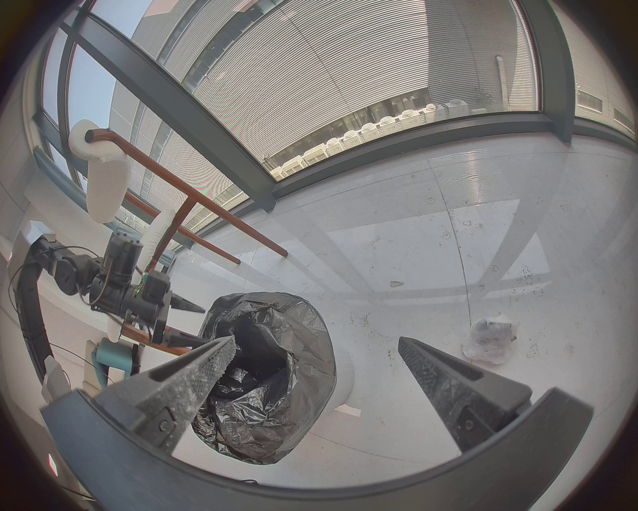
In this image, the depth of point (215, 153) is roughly 64 centimeters.
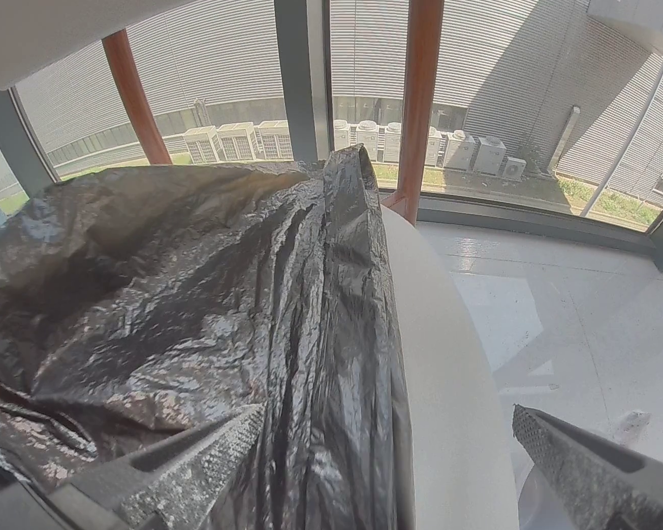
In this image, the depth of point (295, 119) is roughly 58 centimeters.
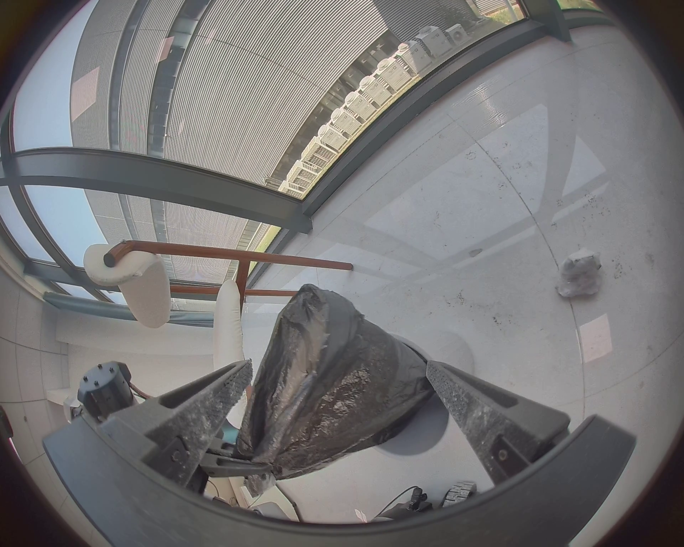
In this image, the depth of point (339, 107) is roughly 54 centimeters.
